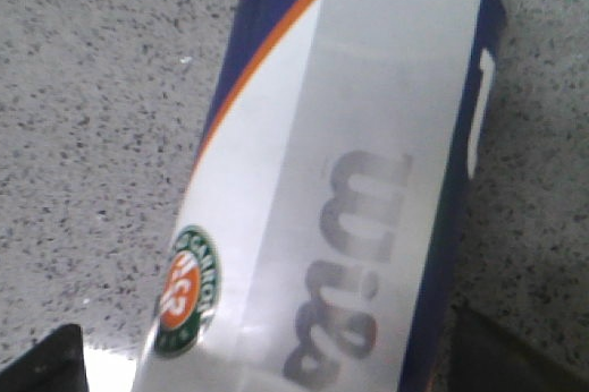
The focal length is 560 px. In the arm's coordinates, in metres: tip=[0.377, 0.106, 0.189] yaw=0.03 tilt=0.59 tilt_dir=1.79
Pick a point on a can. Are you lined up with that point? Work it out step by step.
Can: at (283, 380)
Going straight down, the gripper lands at: (272, 358)
Gap right in the picture ≈ 0.002 m
Gap up in the picture ≈ -0.004 m
Picture right, in the arm's axes = (cos(yaw), sin(yaw)) = (cos(0.03), sin(0.03)) = (1.000, 0.030)
Picture up, in the arm's axes = (-sin(yaw), cos(yaw)) = (-0.030, 1.000)
Move = gap right × picture right + gap up × picture up = 0.002 × (1.000, 0.030) + (-0.004) × (-0.030, 1.000) = (0.002, -0.004) m
Target = tip + move = (0.377, 0.106) + (0.002, -0.004) = (0.379, 0.102) m
Length of the move = √(0.002² + (-0.004)²) = 0.004 m
Lined up (within 0.02 m)? 0.004 < 0.02, so yes
